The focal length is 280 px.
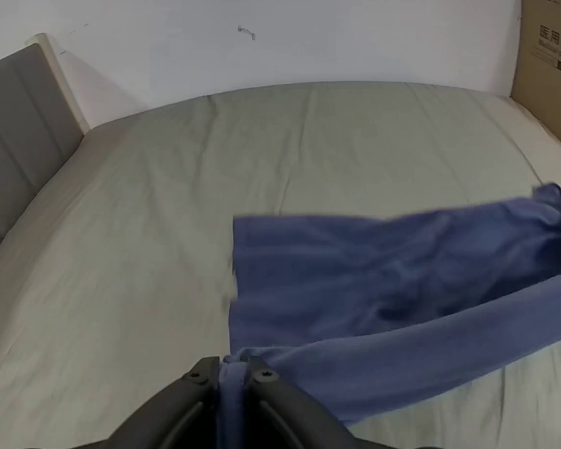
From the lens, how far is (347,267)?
26.7 cm

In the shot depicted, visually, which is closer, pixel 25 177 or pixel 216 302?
pixel 216 302

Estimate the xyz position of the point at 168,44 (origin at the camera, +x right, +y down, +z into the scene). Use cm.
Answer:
(-28.8, -51.5, 63.3)

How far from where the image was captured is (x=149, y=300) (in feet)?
0.89

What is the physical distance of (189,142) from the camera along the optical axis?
0.53 m

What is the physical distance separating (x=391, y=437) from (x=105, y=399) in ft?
0.85

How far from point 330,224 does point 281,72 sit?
1.967ft

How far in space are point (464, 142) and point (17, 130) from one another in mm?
994

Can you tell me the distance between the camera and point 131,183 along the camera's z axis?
1.459 ft

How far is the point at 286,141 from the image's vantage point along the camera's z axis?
0.49 metres

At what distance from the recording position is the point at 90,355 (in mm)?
223

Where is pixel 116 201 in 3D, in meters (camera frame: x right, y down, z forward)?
(-0.273, -0.043, 0.411)

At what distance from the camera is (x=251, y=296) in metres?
0.27

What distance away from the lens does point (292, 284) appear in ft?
0.87

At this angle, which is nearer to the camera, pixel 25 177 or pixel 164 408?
pixel 164 408

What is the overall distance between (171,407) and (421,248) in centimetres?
28.0

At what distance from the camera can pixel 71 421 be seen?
16.9 cm

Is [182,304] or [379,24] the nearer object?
[182,304]

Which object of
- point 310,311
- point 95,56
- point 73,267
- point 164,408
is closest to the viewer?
point 164,408

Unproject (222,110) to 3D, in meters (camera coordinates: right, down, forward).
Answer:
(-0.132, -0.280, 0.630)

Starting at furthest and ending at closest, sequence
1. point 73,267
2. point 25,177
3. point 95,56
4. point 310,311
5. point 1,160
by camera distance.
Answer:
1. point 95,56
2. point 25,177
3. point 1,160
4. point 73,267
5. point 310,311

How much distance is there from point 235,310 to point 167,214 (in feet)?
0.63

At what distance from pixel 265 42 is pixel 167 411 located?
2.682 feet
